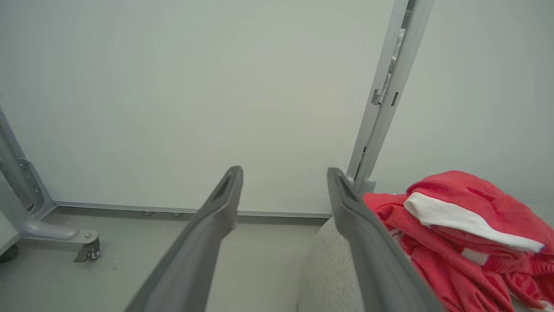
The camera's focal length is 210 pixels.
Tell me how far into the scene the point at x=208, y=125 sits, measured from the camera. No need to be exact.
It's 55 cm away.
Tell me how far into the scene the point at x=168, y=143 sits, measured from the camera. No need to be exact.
It's 58 cm away.
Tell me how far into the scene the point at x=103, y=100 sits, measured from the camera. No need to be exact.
It's 51 cm away.
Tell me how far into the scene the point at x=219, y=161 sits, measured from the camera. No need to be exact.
It's 61 cm away.
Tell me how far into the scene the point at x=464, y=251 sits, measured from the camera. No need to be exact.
It's 22 cm away.
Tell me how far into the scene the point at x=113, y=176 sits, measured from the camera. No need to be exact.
It's 62 cm away.
